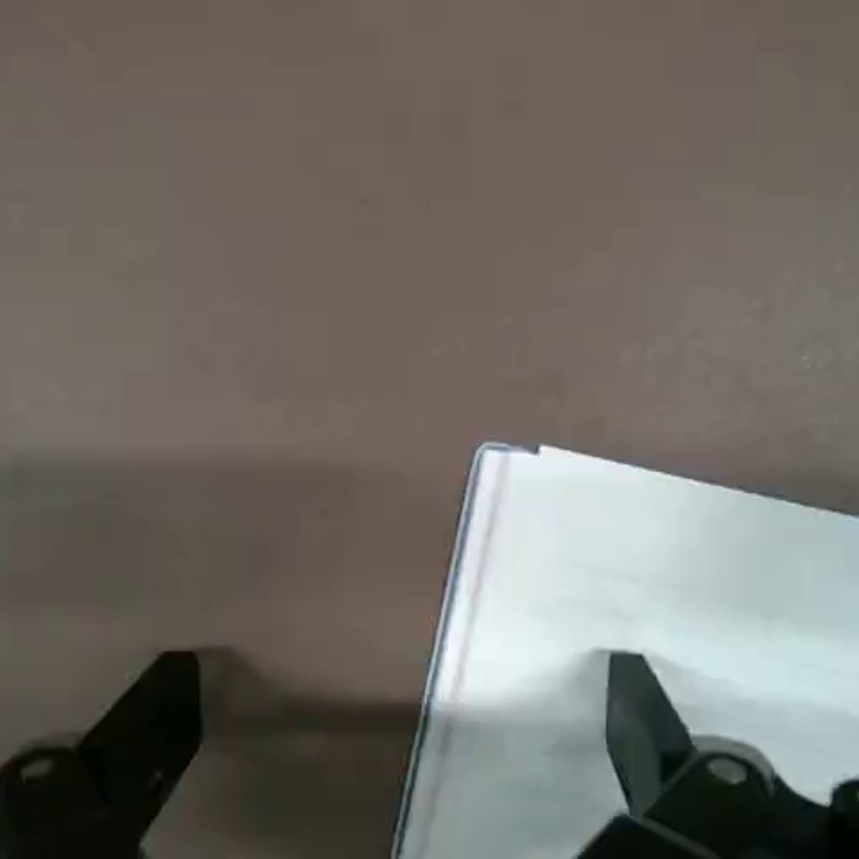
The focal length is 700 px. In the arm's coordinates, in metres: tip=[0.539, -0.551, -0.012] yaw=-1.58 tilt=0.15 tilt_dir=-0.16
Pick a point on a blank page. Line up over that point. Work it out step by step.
Blank page: pixel (838, 642)
Spot straight below the gripper: (407, 664)
Gap right in the image ~ 0.087 m
Gap up in the image ~ 0.009 m
Image right, in the arm's axes = (cos(yaw), sin(yaw)) = (cos(-1.58), sin(-1.58)) = (-0.009, -1.000)
Image up, in the arm's axes = (-sin(yaw), cos(yaw)) = (1.000, -0.009)
Move = gap right * image right + gap up * image up = 0.087 * (-0.009, -1.000) + 0.009 * (1.000, -0.009) = (0.008, -0.087) m
Goal = tip + move = (0.539, -0.551) + (0.008, -0.087) = (0.547, -0.638) m
Distance to move = sqrt(0.008**2 + (-0.087)**2) = 0.087 m
Lined up before moving (within 0.02 m)? 0.087 >= 0.02, so no
